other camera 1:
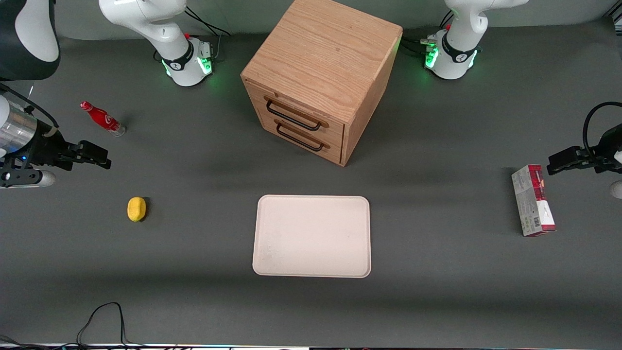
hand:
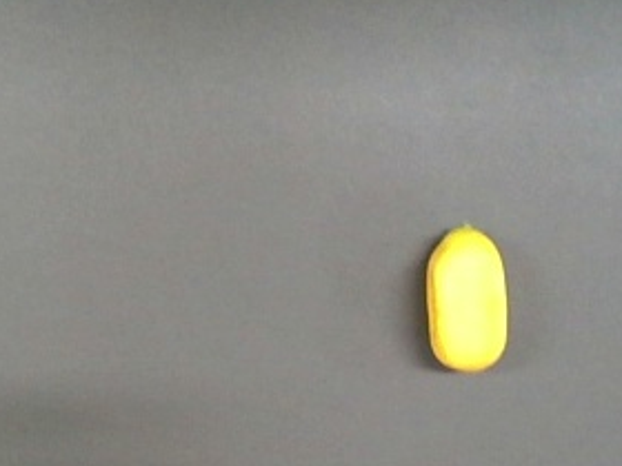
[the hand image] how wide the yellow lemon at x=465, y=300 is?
4.6 centimetres
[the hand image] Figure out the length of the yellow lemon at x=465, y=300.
8.6 centimetres
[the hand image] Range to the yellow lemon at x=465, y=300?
48.2 centimetres
